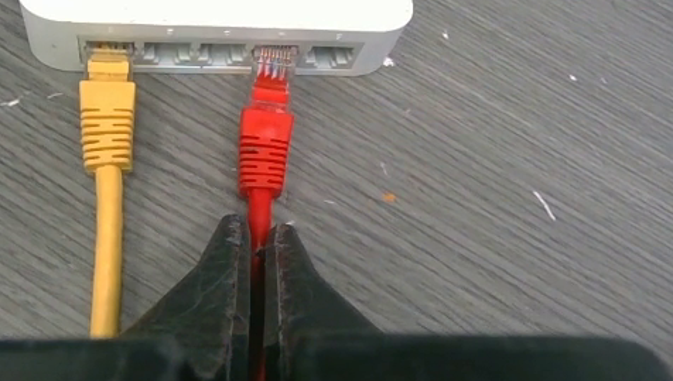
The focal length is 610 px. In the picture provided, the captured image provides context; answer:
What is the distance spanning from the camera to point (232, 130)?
0.16 meters

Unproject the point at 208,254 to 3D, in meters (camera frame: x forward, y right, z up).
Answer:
(0.117, -0.025, -0.012)

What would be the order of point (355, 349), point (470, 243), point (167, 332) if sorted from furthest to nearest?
point (470, 243)
point (167, 332)
point (355, 349)

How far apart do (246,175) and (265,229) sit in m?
0.01

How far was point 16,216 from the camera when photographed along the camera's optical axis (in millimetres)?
138

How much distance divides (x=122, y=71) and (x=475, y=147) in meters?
0.10

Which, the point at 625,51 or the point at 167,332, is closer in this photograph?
the point at 167,332

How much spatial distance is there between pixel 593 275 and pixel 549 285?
1.5 centimetres

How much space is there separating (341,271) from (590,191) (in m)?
0.08

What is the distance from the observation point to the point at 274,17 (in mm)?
153

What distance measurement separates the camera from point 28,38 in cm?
14.7

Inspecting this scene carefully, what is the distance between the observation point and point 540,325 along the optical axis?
0.17m

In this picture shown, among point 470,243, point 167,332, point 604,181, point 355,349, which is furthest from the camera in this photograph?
point 604,181

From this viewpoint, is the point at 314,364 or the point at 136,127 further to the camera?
the point at 136,127

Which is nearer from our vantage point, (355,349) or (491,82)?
(355,349)

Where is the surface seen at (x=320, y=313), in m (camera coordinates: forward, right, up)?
(0.089, -0.003, -0.018)

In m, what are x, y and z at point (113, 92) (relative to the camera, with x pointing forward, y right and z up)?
(0.144, -0.055, 0.024)

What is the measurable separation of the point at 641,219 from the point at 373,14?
0.332 feet

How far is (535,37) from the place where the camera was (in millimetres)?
210

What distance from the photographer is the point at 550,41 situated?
211mm

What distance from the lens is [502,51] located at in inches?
8.00

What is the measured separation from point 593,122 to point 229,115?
0.12 metres

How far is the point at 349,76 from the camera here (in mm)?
182
